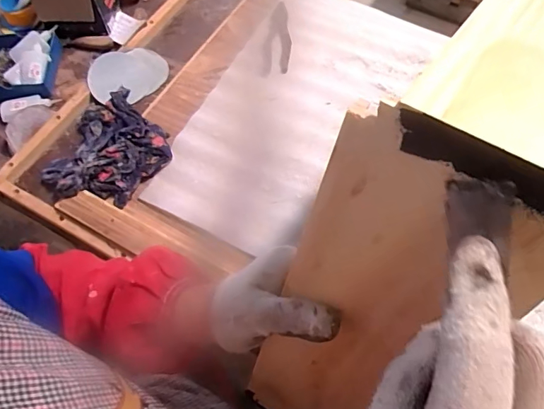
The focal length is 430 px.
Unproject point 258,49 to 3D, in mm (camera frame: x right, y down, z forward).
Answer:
(-28, -310, 867)

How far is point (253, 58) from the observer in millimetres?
856

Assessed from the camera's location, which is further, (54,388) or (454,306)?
(54,388)

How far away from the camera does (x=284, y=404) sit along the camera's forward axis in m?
0.401

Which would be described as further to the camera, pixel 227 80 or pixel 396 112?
pixel 227 80

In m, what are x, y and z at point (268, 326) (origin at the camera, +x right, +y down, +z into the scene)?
(-0.003, 0.081, 0.287)

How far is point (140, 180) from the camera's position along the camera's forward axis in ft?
2.372

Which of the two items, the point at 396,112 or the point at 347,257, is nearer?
the point at 396,112

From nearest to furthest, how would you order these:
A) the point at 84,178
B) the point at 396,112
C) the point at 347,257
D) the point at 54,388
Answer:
1. the point at 396,112
2. the point at 347,257
3. the point at 54,388
4. the point at 84,178

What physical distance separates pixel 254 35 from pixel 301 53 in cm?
10.6

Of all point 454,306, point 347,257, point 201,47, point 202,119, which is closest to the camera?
point 454,306

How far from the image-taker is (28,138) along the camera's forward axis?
77.2cm

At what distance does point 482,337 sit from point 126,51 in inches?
34.86

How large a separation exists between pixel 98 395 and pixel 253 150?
52.1 centimetres

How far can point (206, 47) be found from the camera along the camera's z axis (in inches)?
34.50

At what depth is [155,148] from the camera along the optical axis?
0.740 metres

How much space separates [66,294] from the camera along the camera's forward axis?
372mm

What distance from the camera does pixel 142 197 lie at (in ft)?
2.355

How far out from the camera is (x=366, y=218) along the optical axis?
0.225 m

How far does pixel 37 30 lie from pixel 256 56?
444 mm

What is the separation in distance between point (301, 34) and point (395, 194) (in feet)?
2.521

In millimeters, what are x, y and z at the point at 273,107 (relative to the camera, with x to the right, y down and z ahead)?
(3, -180, 807)

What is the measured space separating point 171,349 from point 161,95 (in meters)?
0.577
